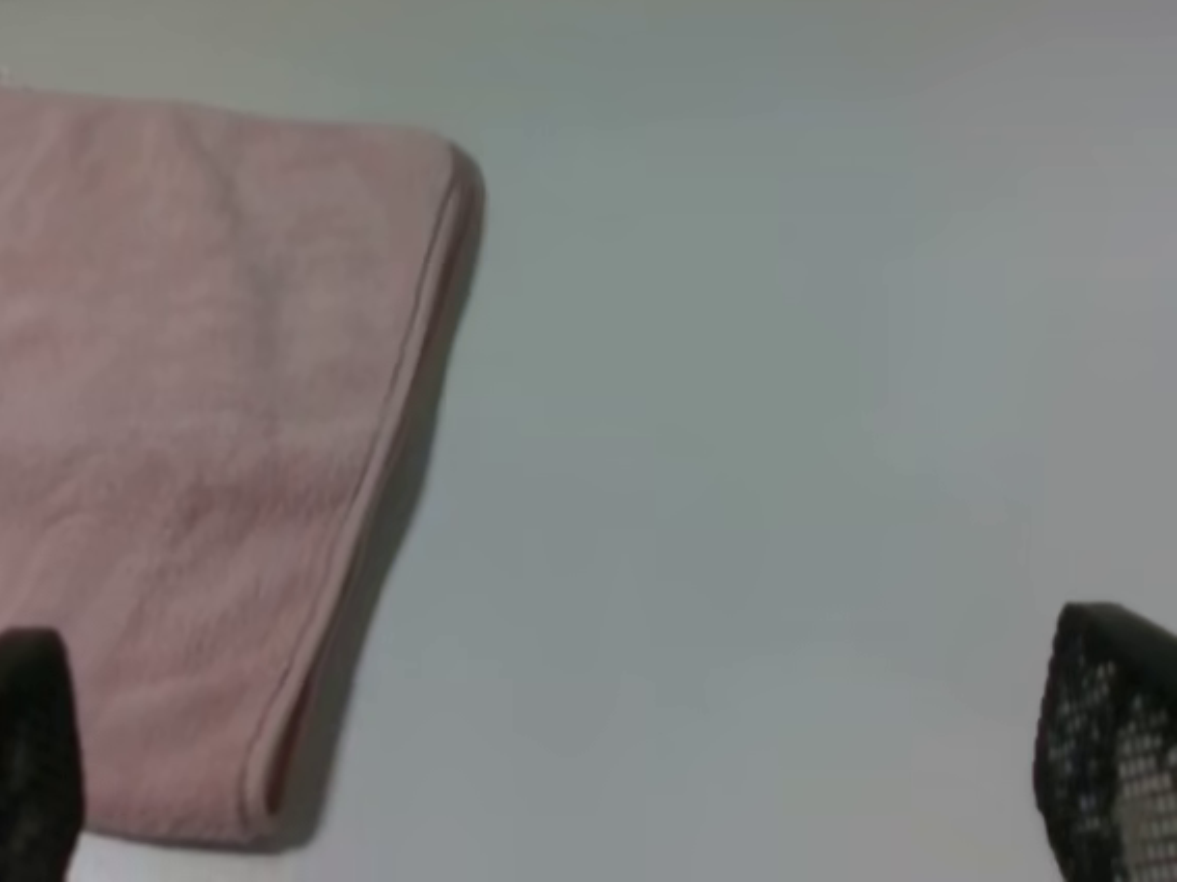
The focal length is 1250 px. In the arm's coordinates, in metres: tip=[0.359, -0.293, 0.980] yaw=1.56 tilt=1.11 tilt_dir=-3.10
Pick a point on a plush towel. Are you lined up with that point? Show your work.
Plush towel: at (142, 320)
Spot straight below the gripper: below the image
Gap right in the image ≈ -0.172 m
Gap up in the image ≈ 0.290 m
Image right, in the arm's axes = (cos(yaw), sin(yaw)) = (cos(1.56), sin(1.56)) = (0.011, 1.000)
Image up, in the arm's axes = (-sin(yaw), cos(yaw)) = (-1.000, 0.011)
Move = gap right * image right + gap up * image up = -0.172 * (0.011, 1.000) + 0.290 * (-1.000, 0.011) = (-0.292, -0.169) m
New position = tip + move = (0.359, -0.293) + (-0.292, -0.169) = (0.067, -0.462) m
Length of the move = sqrt((-0.292)^2 + (-0.169)^2) = 0.337 m
Lined up (within 0.02 m)? 0.337 >= 0.02, so no
